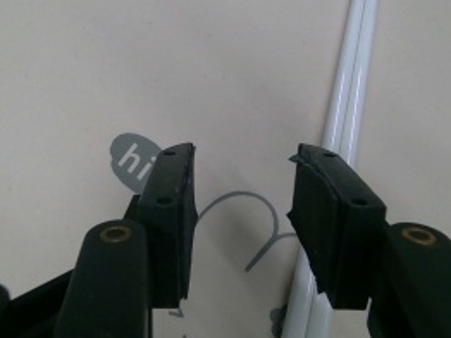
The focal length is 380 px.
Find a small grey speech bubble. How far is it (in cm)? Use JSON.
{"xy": [133, 149], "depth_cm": 13.9}
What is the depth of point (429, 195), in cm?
13.7
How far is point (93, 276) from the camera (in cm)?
6.0
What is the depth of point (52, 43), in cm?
15.0
